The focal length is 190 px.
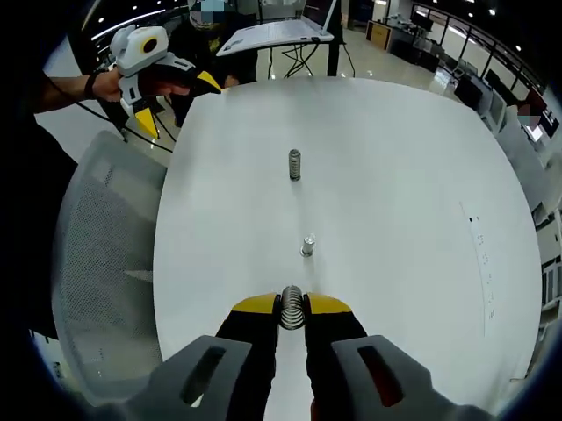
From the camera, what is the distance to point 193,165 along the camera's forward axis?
0.307 metres

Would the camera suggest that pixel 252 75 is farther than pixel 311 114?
Yes

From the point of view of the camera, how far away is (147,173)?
0.907 feet

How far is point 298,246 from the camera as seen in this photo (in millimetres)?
240

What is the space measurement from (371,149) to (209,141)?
0.315 meters

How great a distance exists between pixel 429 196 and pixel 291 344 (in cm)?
32.5

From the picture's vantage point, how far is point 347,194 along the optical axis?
0.881ft

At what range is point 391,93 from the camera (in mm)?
404

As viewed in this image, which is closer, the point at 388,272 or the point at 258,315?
the point at 258,315

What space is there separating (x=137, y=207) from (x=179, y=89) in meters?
0.222

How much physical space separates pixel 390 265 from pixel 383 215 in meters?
0.075

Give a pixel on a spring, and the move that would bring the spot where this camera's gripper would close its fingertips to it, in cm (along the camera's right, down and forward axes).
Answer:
[291,310], offset (-0.2, -0.4, -2.3)

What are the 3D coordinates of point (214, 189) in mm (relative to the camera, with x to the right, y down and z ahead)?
(-119, -41, 282)

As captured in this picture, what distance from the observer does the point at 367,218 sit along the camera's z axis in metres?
0.252

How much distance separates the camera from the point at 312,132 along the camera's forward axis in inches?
12.80

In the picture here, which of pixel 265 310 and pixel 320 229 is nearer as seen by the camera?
pixel 265 310

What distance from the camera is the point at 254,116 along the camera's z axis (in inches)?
13.93

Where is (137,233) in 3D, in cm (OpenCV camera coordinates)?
(-28.5, 3.7, 26.4)
